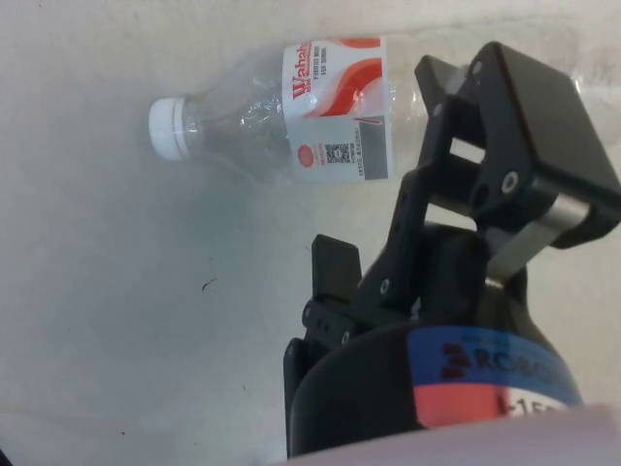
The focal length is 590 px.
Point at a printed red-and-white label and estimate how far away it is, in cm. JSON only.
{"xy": [335, 83], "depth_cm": 26.7}
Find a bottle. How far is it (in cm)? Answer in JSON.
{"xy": [328, 111], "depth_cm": 26.8}
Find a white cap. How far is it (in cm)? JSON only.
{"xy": [167, 138], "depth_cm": 29.7}
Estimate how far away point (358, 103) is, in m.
0.265
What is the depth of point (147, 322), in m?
0.442
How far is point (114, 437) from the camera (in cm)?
54.4
